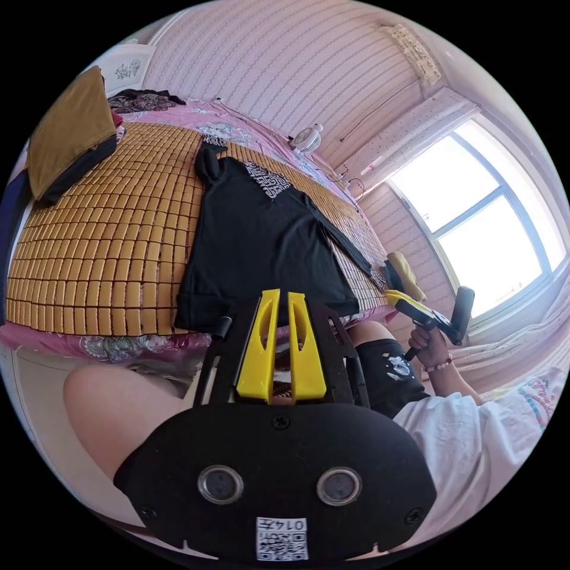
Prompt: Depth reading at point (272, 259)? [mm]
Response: Point (272, 259) sits about 362 mm away.

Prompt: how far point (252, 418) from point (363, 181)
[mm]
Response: Estimated: 2165 mm.

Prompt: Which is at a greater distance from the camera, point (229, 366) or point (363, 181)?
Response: Point (363, 181) lies farther out.

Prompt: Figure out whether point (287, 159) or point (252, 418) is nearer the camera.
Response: Going with point (252, 418).

